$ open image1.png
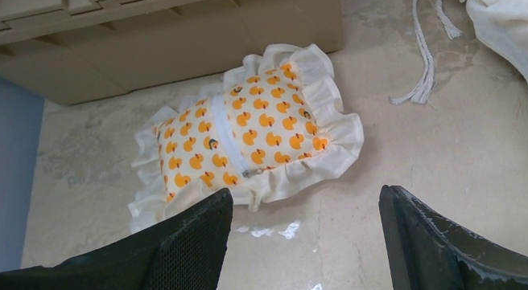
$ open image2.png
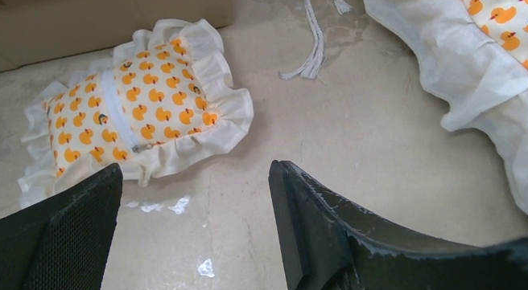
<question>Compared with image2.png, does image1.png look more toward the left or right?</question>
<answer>left</answer>
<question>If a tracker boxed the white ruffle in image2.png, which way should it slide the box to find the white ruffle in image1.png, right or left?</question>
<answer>right</answer>
